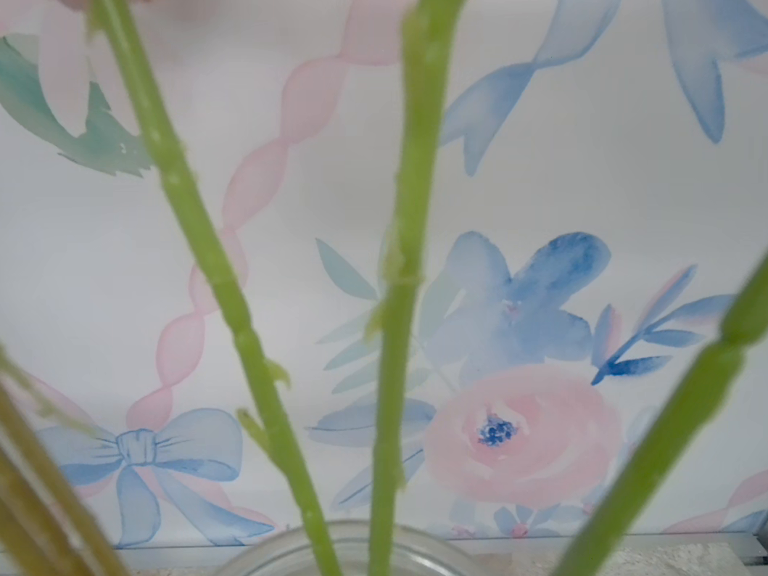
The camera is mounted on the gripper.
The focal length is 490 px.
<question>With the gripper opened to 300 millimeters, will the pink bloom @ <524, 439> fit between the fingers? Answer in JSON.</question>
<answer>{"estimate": true}</answer>
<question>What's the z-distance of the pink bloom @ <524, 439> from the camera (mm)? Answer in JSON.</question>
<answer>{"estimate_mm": 354}</answer>
